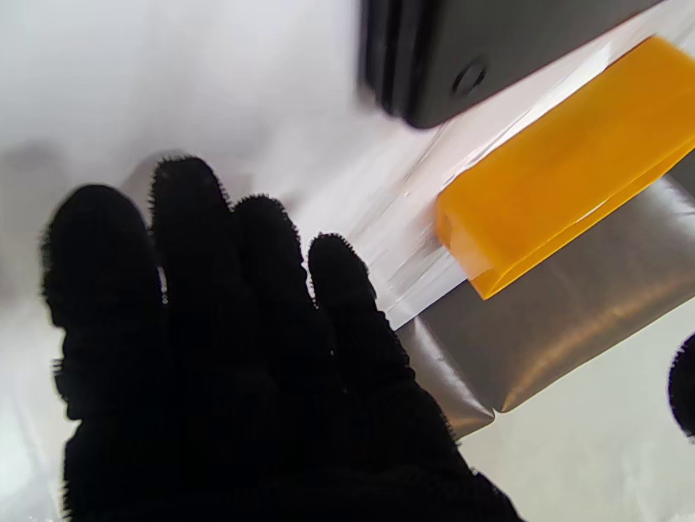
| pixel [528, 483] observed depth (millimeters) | 524 |
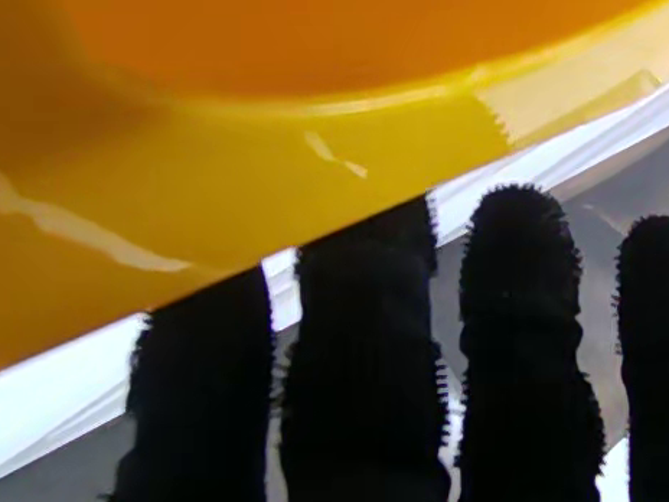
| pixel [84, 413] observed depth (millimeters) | 421 |
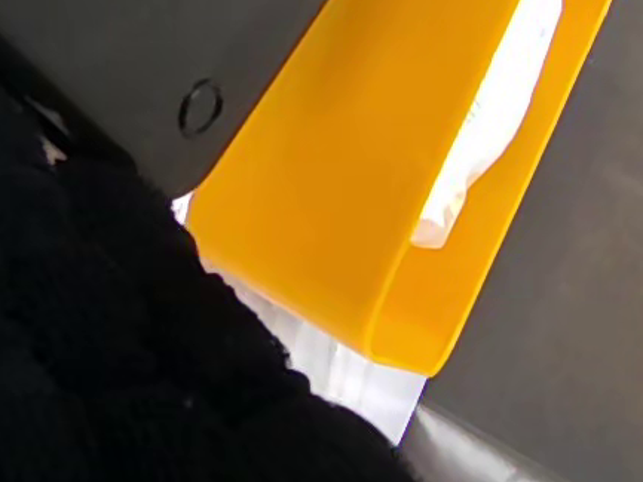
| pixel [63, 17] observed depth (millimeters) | 118 |
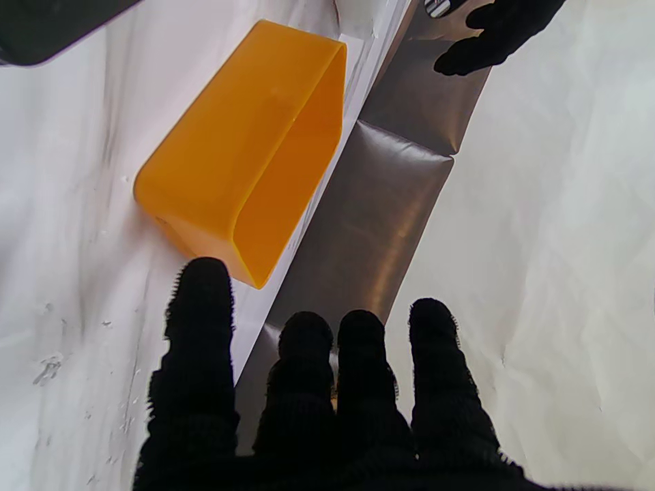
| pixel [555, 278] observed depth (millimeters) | 571 |
